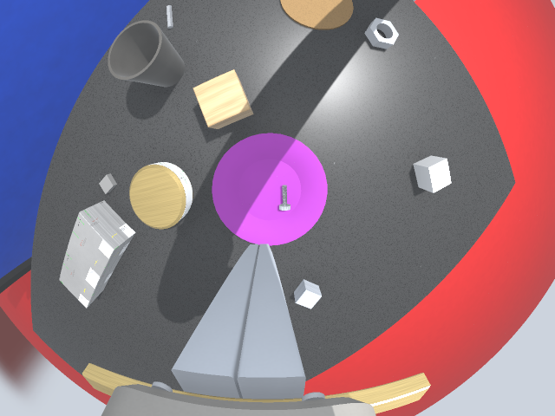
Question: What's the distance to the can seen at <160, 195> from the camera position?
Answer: 9.9 inches

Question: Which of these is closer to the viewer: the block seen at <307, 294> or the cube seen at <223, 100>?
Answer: the cube

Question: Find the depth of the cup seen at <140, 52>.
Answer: 7.4 inches

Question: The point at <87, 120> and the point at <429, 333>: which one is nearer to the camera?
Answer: the point at <87, 120>

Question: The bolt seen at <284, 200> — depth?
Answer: 11.1 inches

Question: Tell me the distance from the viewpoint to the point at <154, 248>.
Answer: 12.3 inches

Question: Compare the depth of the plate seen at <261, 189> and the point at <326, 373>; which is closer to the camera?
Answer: the plate seen at <261, 189>

